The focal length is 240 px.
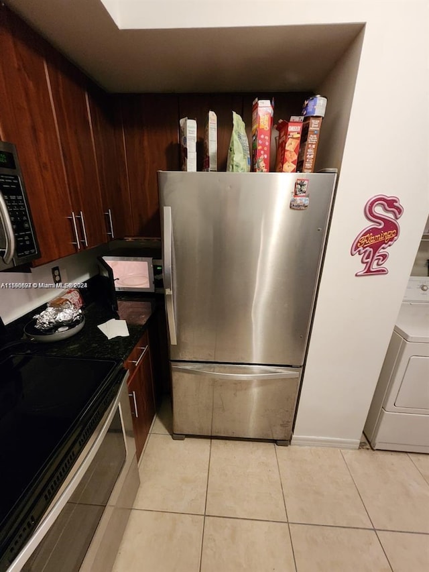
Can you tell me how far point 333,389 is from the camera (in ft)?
4.89

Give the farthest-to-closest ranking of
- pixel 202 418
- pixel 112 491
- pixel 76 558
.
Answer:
1. pixel 202 418
2. pixel 112 491
3. pixel 76 558

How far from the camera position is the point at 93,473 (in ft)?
2.79

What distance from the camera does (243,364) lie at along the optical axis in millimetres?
1426

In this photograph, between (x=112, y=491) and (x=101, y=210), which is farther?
(x=101, y=210)

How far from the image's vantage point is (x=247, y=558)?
1.11 meters

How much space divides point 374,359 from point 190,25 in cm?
190

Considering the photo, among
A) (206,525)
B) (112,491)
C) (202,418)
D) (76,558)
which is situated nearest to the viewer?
(76,558)

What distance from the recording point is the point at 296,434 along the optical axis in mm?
1614

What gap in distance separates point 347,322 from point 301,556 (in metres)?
1.14

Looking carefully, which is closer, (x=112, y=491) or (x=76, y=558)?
(x=76, y=558)

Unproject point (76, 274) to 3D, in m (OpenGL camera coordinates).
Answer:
(-0.99, 0.08, -1.72)

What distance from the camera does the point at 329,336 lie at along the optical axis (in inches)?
54.4

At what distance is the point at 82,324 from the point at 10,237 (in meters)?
0.66

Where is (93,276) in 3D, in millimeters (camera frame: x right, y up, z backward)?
(-966, 75, -1903)

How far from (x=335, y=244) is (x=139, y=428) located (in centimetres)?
150

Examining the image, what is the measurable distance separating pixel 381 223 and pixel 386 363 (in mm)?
895

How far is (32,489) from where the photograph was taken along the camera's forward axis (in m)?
0.58

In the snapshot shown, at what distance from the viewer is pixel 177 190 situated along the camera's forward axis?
3.69ft

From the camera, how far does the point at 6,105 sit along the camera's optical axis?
85 cm

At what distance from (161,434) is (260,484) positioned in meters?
0.72

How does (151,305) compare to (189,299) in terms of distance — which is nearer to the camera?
(189,299)

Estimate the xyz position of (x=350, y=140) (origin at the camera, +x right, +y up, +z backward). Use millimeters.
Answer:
(614, 658, -1079)
